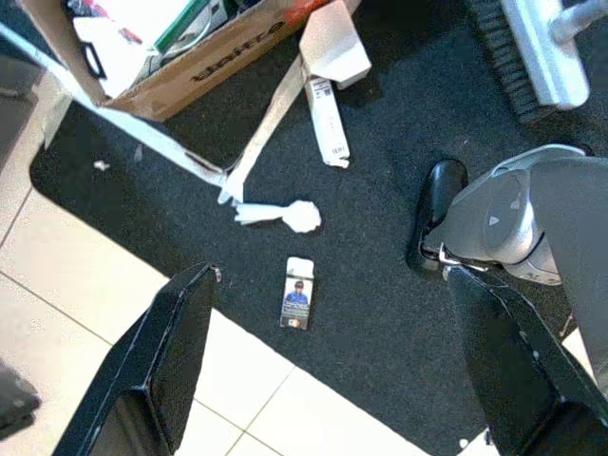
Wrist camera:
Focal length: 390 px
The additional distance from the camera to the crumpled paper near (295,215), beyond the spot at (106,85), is 6 in.
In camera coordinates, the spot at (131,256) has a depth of 27 in.
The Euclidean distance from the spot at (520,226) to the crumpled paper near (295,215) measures 16 in.
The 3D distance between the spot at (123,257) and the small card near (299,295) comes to 13 in.
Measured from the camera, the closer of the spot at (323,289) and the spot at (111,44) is the spot at (111,44).
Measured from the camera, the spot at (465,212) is 16 in away.
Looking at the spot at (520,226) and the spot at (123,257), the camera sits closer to the spot at (520,226).
